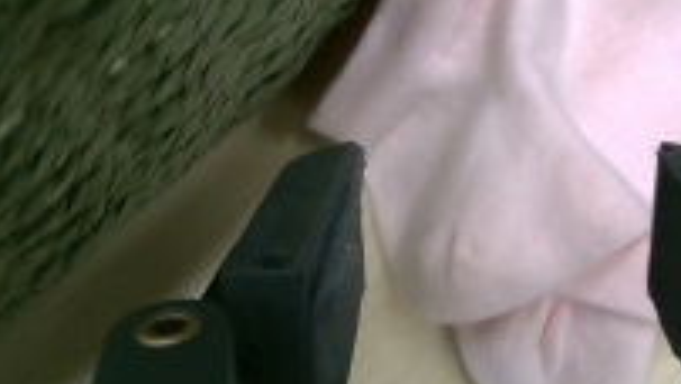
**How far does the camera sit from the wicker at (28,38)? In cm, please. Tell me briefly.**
Depth: 9 cm.

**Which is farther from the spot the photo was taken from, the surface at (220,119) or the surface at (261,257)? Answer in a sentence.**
The surface at (220,119) is the more distant one.

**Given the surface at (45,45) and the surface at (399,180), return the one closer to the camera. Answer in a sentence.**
It looks like the surface at (45,45) is nearer.

